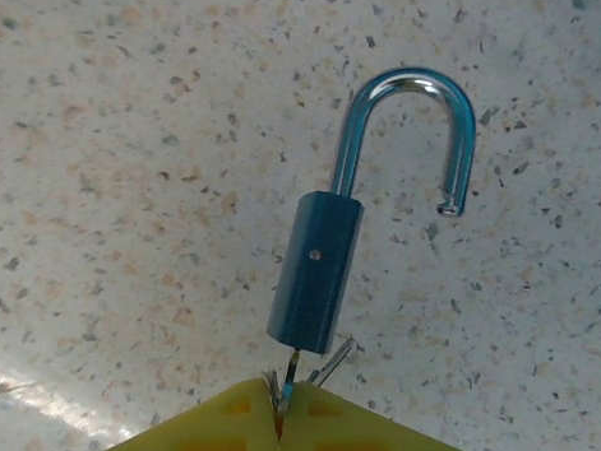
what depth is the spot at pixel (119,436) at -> Estimated at 12 cm.
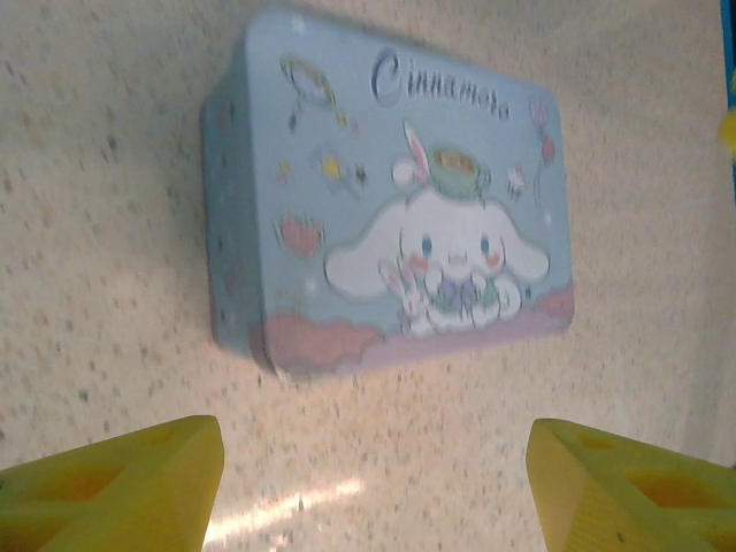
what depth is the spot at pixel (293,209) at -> Estimated at 15 cm.
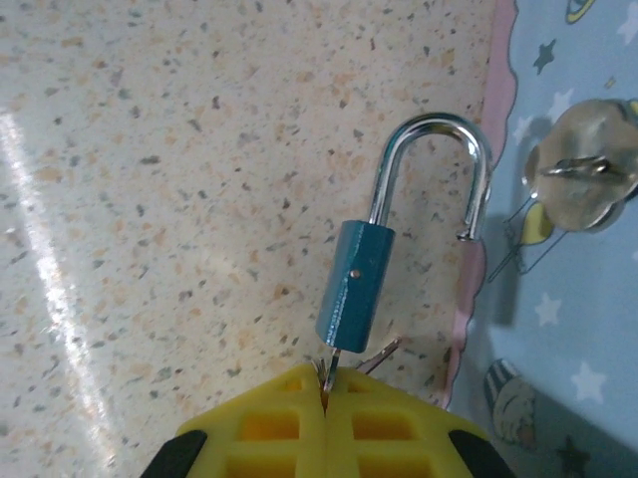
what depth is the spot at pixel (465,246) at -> Estimated at 11 cm.
